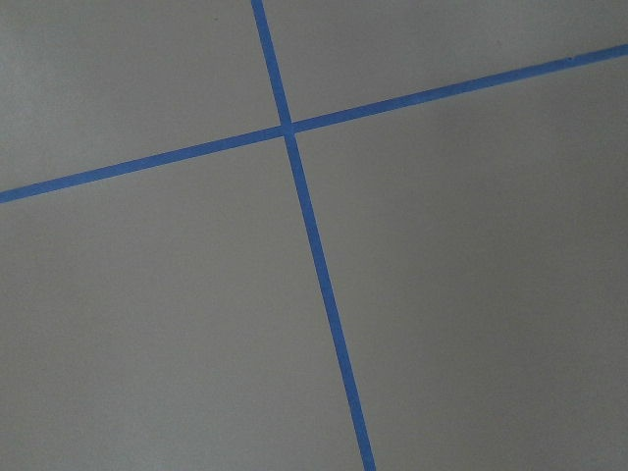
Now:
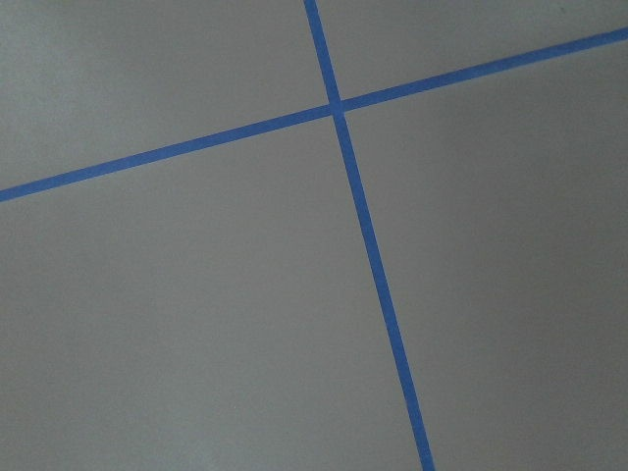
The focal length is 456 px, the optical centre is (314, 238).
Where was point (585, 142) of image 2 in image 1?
[517, 166]
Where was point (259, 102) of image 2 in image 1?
[213, 122]
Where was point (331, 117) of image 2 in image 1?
[282, 138]
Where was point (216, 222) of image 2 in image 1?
[170, 236]
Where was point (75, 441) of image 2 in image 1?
[27, 450]
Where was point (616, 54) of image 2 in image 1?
[546, 85]
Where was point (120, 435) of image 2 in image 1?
[73, 444]
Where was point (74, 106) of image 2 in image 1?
[30, 121]
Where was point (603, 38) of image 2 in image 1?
[535, 70]
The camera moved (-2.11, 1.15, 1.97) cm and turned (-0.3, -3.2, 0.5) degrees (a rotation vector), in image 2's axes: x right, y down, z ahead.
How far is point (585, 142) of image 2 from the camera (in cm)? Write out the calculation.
Same point in image 1: (517, 166)
Lens distortion: small
Without the rotation = (517, 166) rotated by (0.3, 3.2, -0.5) degrees = (548, 160)
Parallax in x = 548 - 585 = -37 px
Pixels from centre = 548 - 314 = 234 px
Depth = (focal length * move right - pixels from centre * move ahead) / parallax = (456 * (-2.11) - 234 * 1.97) / (-37) = (-962.16 - 460.98) / (-37) = -1423.14 / (-37) = 38.5 cm
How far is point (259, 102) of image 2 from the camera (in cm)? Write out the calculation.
Same point in image 1: (213, 122)
Lens distortion: small
Without the rotation = (213, 122) rotated by (0.3, 3.2, -0.5) degrees = (238, 121)
Parallax in x = 238 - 259 = -21 px
Pixels from centre = 238 - 314 = -76 px
Depth = (focal length * move right - pixels from centre * move ahead) / parallax = (456 * (-2.11) - (-76) * 1.97) / (-21) = (-962.16 - (-149.72)) / (-21) = -812.44 / (-21) = 38.7 cm
